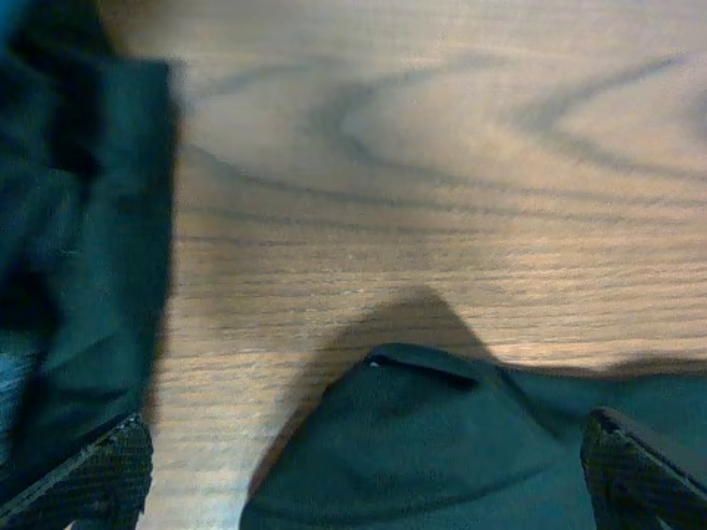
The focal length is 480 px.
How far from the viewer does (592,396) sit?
8.76 inches

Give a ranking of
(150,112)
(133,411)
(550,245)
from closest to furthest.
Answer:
1. (133,411)
2. (150,112)
3. (550,245)

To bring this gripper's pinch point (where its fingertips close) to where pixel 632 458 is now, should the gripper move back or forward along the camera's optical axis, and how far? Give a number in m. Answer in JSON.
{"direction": "back", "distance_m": 0.023}

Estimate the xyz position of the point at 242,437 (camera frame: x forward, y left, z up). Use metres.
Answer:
(0.208, 0.048, -0.076)

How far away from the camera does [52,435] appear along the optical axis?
0.564 feet

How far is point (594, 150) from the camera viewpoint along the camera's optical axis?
25.0 cm

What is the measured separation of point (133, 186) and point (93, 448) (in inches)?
5.89

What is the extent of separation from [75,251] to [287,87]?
0.128 meters

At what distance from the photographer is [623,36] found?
0.267 meters

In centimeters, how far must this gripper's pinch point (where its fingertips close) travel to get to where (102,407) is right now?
13.0

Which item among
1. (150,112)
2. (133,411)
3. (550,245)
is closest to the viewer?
(133,411)

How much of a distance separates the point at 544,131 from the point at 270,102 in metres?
0.143

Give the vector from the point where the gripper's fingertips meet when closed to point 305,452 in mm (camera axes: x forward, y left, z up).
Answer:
(110, 20, -47)

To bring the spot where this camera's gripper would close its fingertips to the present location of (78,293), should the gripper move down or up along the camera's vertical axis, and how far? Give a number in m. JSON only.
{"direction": "up", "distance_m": 0.023}

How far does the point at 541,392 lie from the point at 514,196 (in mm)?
96

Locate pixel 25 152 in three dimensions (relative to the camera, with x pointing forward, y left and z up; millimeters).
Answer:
(154, 106, 36)

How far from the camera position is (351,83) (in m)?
0.248

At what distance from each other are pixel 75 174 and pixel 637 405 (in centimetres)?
26.3

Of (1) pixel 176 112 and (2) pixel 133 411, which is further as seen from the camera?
(1) pixel 176 112

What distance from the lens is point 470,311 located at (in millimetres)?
227

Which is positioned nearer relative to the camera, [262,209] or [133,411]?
[133,411]

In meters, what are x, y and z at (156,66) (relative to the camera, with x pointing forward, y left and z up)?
(0.216, 0.089, 0.090)

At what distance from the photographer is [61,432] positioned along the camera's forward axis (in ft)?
0.569

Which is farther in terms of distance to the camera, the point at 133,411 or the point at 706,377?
the point at 706,377

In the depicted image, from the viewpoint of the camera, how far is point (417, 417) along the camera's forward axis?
8.23 inches

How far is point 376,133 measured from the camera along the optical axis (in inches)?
9.57

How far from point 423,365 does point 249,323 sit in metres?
0.081
